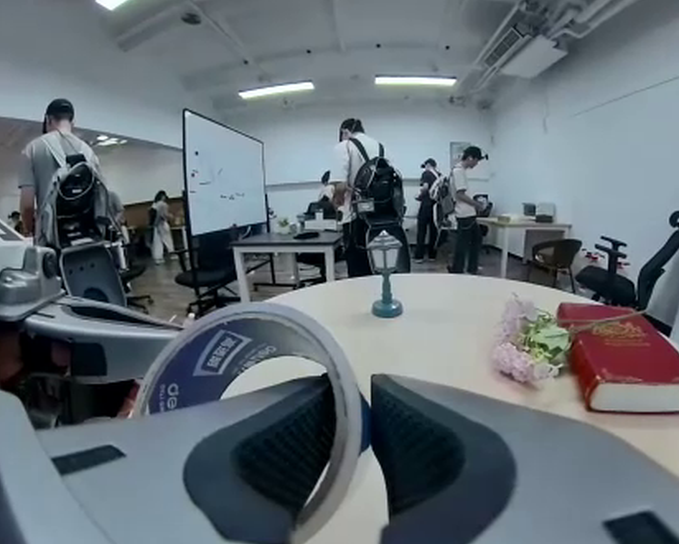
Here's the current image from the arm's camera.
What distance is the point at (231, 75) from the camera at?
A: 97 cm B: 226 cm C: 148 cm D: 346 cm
D
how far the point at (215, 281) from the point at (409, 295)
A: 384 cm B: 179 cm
B
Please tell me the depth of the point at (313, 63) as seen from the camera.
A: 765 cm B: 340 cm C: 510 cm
B
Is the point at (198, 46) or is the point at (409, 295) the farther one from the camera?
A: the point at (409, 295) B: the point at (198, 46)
B
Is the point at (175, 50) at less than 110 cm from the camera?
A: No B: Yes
A
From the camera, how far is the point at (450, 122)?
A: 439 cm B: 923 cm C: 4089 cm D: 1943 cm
A
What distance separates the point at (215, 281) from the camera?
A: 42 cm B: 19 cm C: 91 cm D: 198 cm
D
